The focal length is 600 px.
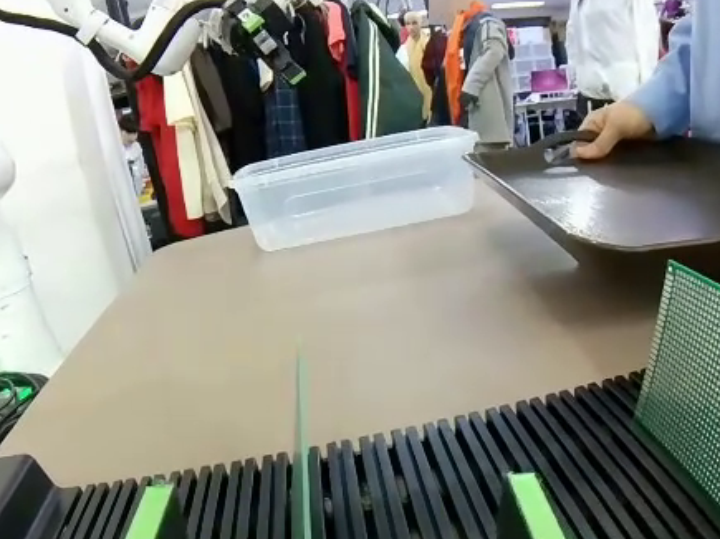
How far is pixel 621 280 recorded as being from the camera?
1.524ft

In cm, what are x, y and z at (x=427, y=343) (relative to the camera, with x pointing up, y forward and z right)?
(-5.1, 41.6, 4.8)

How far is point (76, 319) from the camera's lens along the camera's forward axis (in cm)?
190.1

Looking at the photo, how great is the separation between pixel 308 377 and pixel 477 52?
3.116m

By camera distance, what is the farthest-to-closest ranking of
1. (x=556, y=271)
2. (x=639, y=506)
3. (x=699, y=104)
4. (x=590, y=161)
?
(x=590, y=161)
(x=699, y=104)
(x=556, y=271)
(x=639, y=506)

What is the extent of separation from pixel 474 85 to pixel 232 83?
1655 mm

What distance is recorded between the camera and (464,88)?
3.183m

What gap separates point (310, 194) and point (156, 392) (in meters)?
0.377

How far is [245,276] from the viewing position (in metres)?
0.678

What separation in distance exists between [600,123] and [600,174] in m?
0.094

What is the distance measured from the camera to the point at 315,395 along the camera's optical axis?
1.206ft

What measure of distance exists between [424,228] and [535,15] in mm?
8879

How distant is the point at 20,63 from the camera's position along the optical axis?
167.6 centimetres

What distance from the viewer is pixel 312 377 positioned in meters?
0.394

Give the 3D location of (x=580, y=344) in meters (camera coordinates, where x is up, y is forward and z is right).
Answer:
(-0.047, 0.369, 0.144)

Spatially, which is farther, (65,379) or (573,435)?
(65,379)

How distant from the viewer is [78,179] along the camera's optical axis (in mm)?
1807

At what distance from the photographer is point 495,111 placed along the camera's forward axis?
323.6 centimetres

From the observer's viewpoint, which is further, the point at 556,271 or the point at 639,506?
the point at 556,271

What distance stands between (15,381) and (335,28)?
4.908 ft

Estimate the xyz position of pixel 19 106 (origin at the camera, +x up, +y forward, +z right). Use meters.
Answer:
(0.564, 1.704, -1.115)

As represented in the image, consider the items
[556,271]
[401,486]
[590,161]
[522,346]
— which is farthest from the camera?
[590,161]

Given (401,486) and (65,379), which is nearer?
(401,486)
